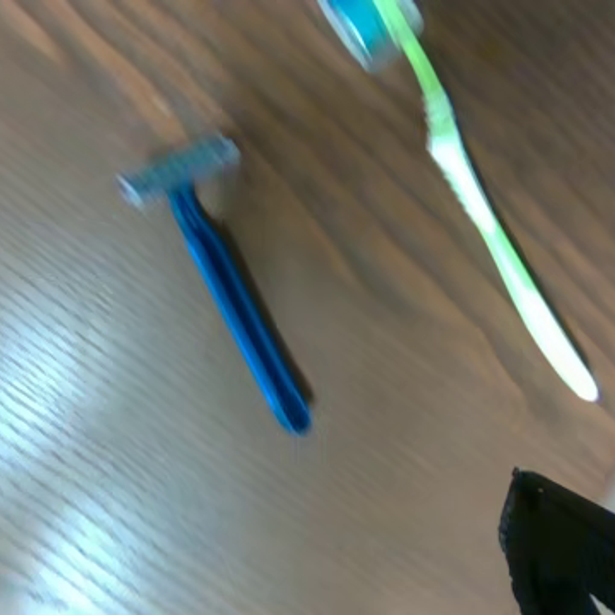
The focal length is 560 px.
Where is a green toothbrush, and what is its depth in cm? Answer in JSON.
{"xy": [538, 325], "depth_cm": 21.6}
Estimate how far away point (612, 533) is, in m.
0.07
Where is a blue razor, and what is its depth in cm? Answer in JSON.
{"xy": [171, 176], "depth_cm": 20.0}
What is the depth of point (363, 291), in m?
0.21
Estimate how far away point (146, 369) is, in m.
0.22
